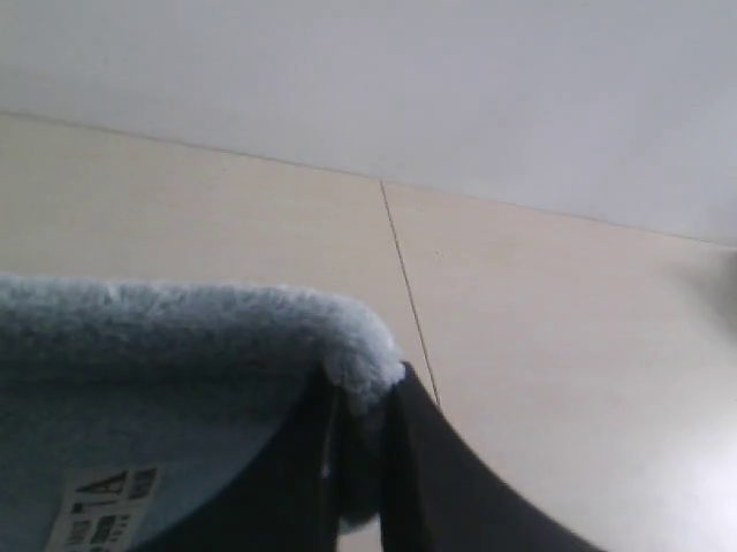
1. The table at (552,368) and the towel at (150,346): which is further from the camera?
table
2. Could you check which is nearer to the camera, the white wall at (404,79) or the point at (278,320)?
point at (278,320)
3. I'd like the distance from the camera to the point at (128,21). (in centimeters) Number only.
57.8
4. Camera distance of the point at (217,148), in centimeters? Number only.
74.0
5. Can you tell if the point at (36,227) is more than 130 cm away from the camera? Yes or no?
No
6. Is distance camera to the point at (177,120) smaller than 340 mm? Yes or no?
No
